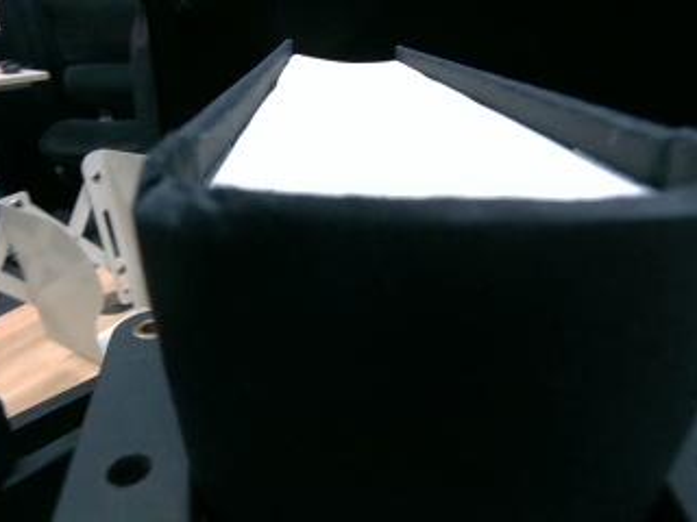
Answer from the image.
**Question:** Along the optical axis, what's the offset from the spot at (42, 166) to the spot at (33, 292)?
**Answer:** roughly -1.46 metres

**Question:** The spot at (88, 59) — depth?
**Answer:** roughly 1.93 metres

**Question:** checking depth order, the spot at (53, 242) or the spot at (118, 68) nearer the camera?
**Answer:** the spot at (53, 242)

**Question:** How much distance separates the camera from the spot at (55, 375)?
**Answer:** roughly 0.40 metres

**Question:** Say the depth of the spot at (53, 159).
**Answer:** roughly 1.76 metres

